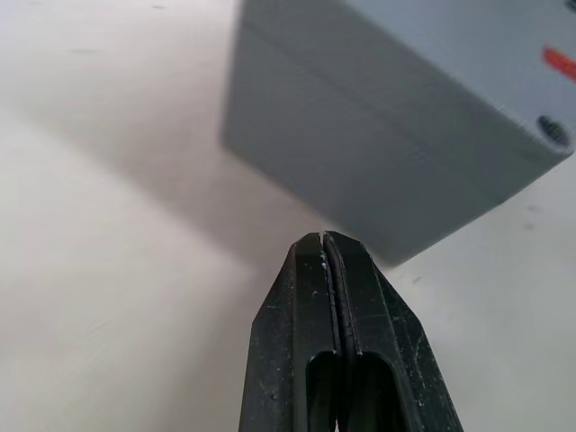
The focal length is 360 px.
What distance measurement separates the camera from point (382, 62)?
0.065 metres

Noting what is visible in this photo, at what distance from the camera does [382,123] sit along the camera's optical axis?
0.242 feet

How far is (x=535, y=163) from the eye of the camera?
64 millimetres

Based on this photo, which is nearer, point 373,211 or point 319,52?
point 319,52

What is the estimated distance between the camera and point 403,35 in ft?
0.200

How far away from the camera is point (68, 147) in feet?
0.311

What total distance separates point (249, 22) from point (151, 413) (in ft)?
0.269

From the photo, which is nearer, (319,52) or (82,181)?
(319,52)

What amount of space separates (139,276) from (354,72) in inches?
2.63

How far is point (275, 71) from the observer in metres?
0.078

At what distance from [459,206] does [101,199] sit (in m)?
0.088

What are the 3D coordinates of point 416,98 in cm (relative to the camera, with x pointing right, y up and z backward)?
(2.4, 2.2, -6.6)

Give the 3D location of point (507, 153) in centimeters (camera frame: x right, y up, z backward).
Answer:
(4.0, 1.1, -6.5)

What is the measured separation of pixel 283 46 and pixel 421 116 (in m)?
0.031

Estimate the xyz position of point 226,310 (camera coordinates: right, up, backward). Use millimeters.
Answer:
(-15, -23, -85)

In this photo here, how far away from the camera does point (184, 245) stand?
91mm

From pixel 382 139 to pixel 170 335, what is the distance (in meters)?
0.064

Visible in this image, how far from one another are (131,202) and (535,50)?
0.101 metres

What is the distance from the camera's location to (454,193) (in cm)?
7.7

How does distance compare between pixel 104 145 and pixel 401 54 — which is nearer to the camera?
pixel 401 54

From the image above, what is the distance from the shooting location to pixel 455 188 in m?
0.076
